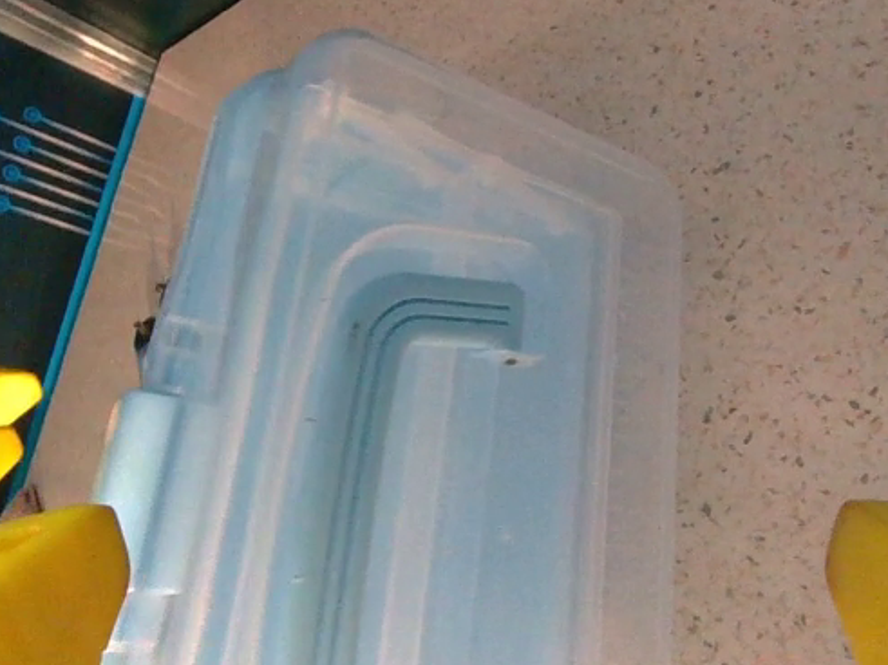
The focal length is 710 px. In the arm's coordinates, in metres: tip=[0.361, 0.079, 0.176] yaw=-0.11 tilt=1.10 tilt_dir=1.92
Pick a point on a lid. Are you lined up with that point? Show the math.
Lid: at (415, 338)
Going straight down, the gripper lands at: (849, 589)
Gap right in the image ≈ -0.060 m
Gap up in the image ≈ 0.059 m
Image right, in the arm's axes = (cos(yaw), sin(yaw)) = (cos(-0.11), sin(-0.11)) = (0.994, -0.110)
Image up, in the arm's axes = (-sin(yaw), cos(yaw)) = (0.110, 0.994)
Move = gap right × image right + gap up × image up = -0.060 × (0.994, -0.110) + 0.059 × (0.110, 0.994) = (-0.053, 0.065) m
Target = tip + move = (0.361, 0.079) + (-0.053, 0.065) = (0.308, 0.144) m
Length of the move = √((-0.053)² + 0.065²) = 0.084 m
Lined up (within 0.02 m)? 0.084 ≥ 0.02, so no
